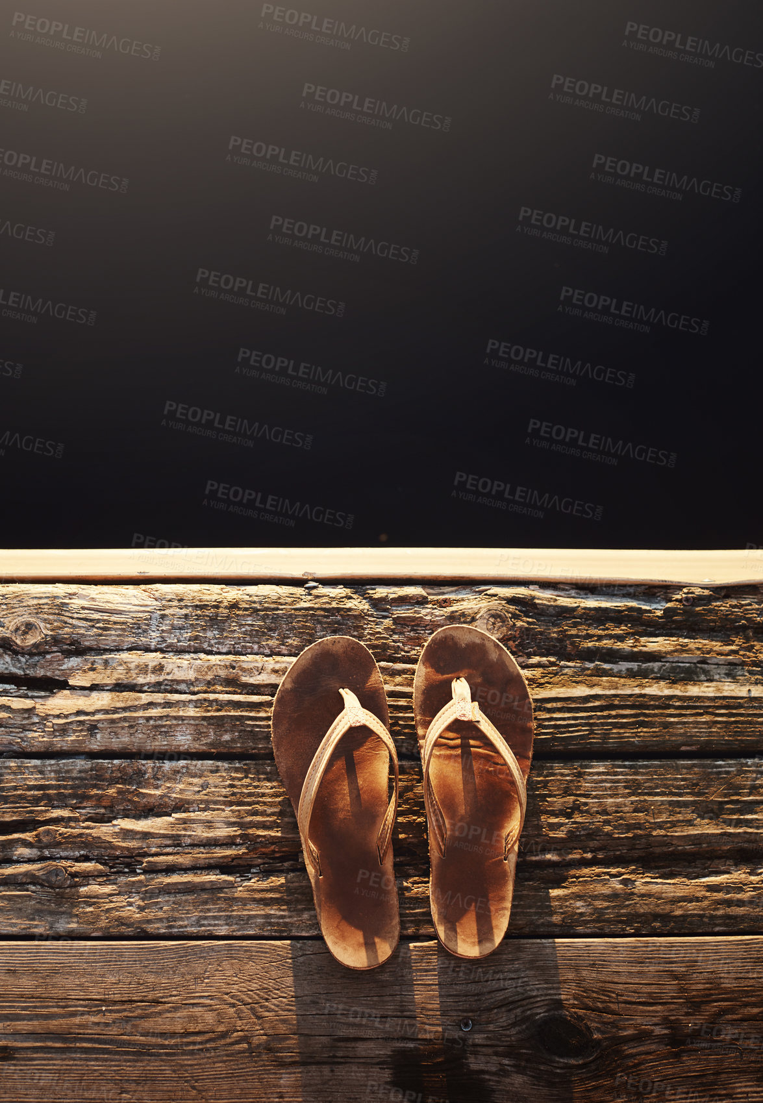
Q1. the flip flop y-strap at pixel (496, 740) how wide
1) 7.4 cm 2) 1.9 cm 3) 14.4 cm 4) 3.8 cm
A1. 1

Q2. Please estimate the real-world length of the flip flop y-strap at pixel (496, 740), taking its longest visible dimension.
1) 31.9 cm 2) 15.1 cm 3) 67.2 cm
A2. 2

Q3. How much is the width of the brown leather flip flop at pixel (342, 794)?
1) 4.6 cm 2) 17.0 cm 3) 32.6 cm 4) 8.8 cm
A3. 4

